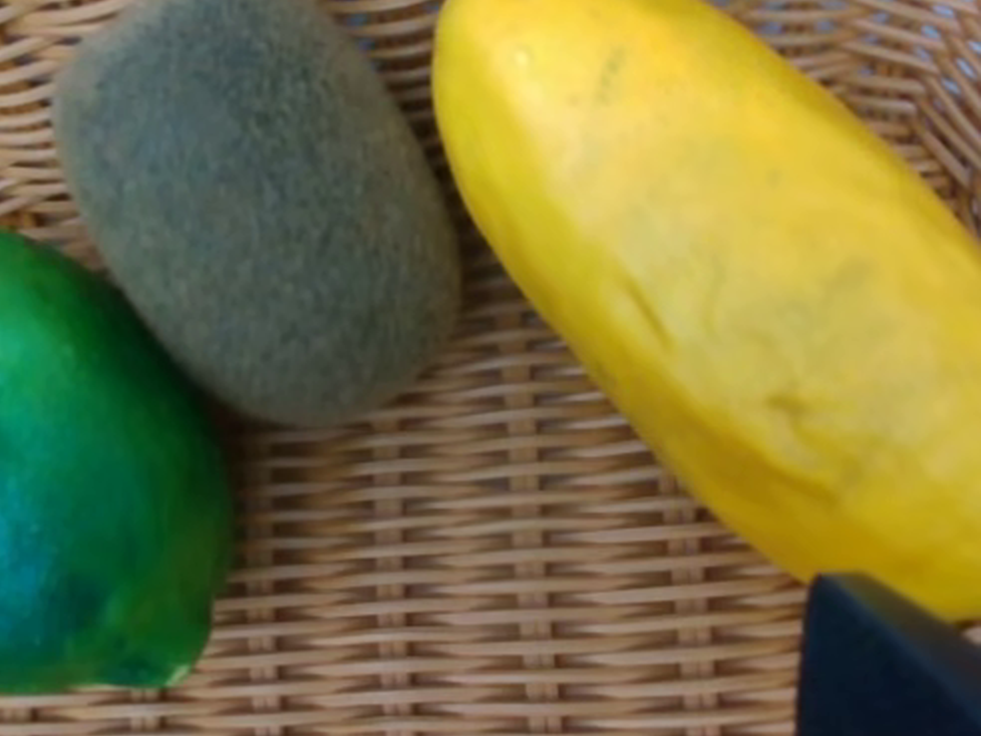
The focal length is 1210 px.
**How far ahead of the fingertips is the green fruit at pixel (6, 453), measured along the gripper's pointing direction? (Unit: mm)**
Roughly 60 millimetres.

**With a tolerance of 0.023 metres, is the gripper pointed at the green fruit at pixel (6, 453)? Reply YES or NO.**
NO

